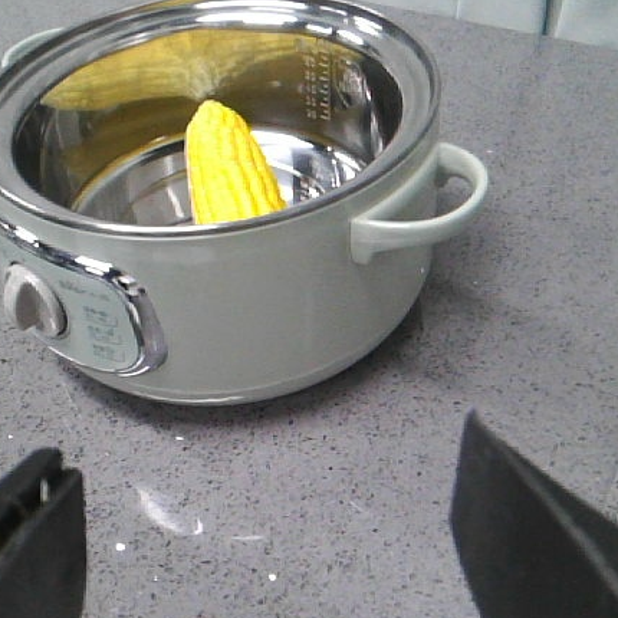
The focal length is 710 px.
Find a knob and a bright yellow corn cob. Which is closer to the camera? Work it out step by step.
Knob: at (32, 305), depth ≈ 33.1 cm
Bright yellow corn cob: at (233, 183), depth ≈ 37.2 cm
Depths: 33.1 < 37.2
Closer to the camera: knob
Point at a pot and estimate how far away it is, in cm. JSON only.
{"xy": [173, 309], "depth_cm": 31.0}
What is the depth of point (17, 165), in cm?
35.6
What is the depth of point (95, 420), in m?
0.39
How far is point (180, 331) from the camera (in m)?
0.32
